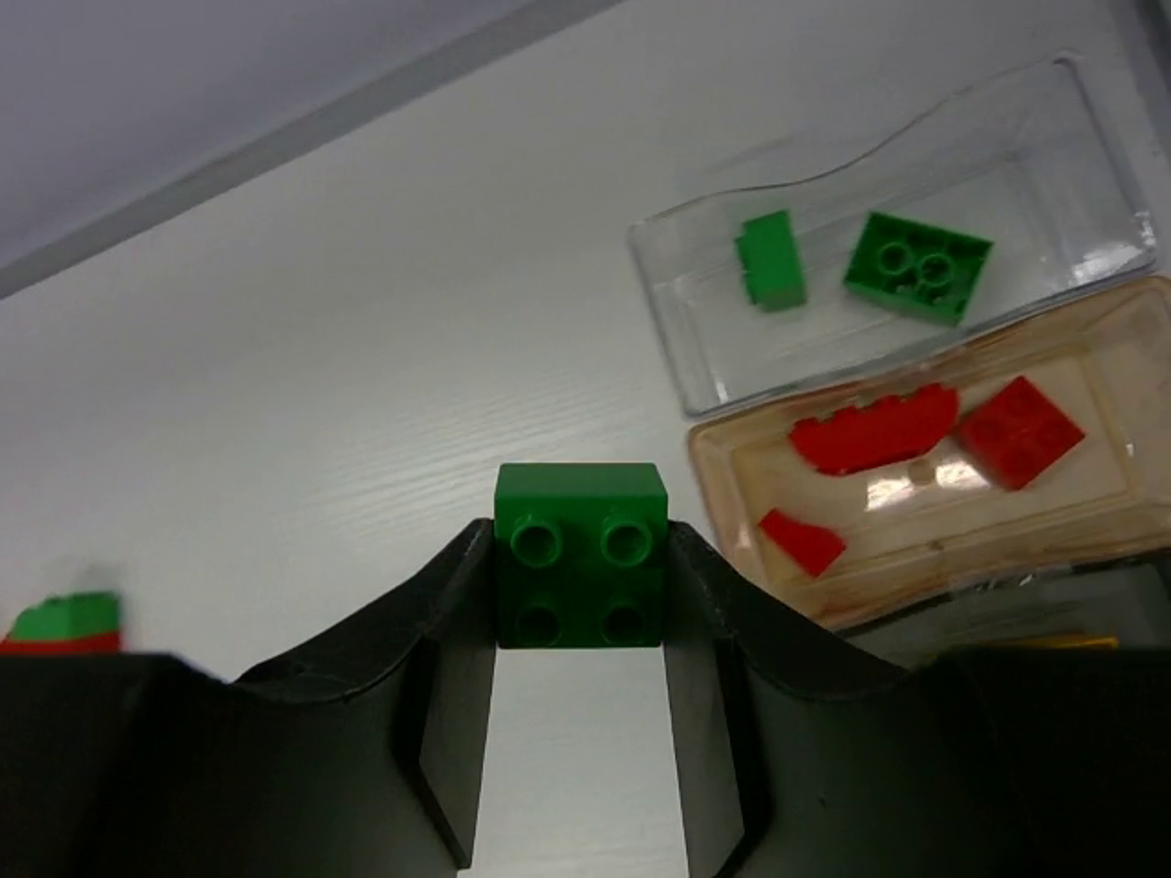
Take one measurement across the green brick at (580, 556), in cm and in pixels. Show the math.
Real size ≈ 3.4 cm
Endpoints: (580, 465), (580, 646)
Size in pixels = 646 - 465 = 181 px
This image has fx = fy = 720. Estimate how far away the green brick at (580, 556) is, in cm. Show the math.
Distance = focal length × real size / size in pixels = 720 × 3.4 / 181 = 13.5 cm
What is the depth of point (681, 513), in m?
0.33
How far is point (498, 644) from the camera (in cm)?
13.5
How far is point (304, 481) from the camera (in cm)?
39.2
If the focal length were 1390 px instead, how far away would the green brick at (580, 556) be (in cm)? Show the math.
Distance = focal length × real size / size in pixels = 1390 × 3.4 / 181 = 26.1 cm
